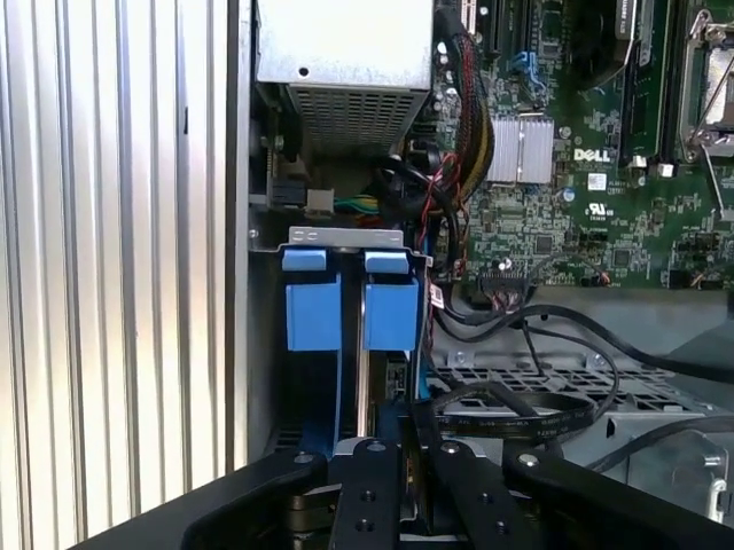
depth from camera for the point at (611, 304)
Measure in inches. No need to be exact. Answer in a sentence. Answer: The camera sees the point at (611, 304) at a depth of 13 inches.
Check whether the point at (53, 245) lies at a greater depth than the point at (404, 346). Reply YES or NO. Answer: YES
Which is closer to where the photo was taken from, the point at (326, 466) or the point at (695, 26)? Answer in a sentence. Answer: The nearer to the camera, of the point at (326, 466) and the point at (695, 26), is the point at (326, 466).
Is it the point at (368, 512) or the point at (529, 130) that's closer to the camera? Answer in a sentence. Answer: Comparing the point at (368, 512) and the point at (529, 130), the smaller distance from the camera belongs to the point at (368, 512).
How far is the point at (404, 346) to the point at (529, 130)? Measure in inches. No need to be exact. Answer in a sentence. Answer: The direct distance between the point at (404, 346) and the point at (529, 130) works out to 8 inches.
In the actual world, the point at (368, 512) is how far from the point at (53, 245)? Measure in inches. No need to be exact. Answer in a sentence. Answer: The segment joining the point at (368, 512) and the point at (53, 245) has a length of 13 inches.
